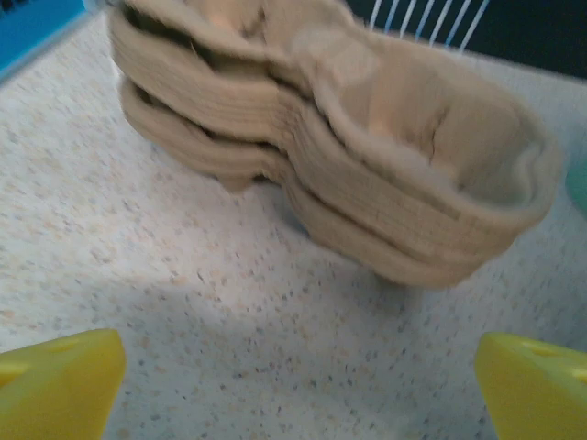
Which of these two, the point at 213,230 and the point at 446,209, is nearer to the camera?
the point at 446,209

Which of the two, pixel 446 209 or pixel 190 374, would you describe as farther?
pixel 190 374

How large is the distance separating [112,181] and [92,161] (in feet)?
0.07

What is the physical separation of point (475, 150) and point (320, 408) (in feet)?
0.47

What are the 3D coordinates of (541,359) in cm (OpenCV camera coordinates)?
(5.1, 2.9, 7.3)

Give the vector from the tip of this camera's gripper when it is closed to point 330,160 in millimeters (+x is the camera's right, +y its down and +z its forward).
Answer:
(13, -56, 42)

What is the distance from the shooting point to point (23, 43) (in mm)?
332

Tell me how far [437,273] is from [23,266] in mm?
192

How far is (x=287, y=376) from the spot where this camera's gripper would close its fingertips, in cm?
7.7

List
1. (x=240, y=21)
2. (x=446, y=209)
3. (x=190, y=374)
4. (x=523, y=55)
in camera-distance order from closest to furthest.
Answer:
(x=446, y=209) → (x=190, y=374) → (x=240, y=21) → (x=523, y=55)

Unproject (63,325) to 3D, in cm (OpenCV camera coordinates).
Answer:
(-10.3, 4.8, 15.8)

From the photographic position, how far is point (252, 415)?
14.9 cm

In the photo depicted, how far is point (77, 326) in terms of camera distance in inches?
6.26

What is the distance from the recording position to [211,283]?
183mm

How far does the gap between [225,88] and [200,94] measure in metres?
0.01

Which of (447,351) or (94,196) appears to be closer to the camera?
(447,351)

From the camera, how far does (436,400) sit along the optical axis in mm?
165

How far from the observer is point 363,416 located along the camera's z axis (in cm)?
15.5

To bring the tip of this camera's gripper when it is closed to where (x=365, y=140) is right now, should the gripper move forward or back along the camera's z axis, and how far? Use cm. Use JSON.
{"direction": "forward", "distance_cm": 3.1}

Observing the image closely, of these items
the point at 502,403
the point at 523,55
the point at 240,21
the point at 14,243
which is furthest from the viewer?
the point at 523,55

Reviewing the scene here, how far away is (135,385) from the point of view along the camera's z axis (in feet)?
0.49

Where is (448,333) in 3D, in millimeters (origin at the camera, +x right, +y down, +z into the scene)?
(82, 60, 187)

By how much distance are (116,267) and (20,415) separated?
0.13 m

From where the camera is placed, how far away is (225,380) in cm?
15.5

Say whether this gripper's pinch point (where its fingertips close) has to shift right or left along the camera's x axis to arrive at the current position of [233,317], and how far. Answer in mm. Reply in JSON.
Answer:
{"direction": "left", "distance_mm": 30}

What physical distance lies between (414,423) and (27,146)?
0.27 m

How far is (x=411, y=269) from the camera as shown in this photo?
5.71 inches
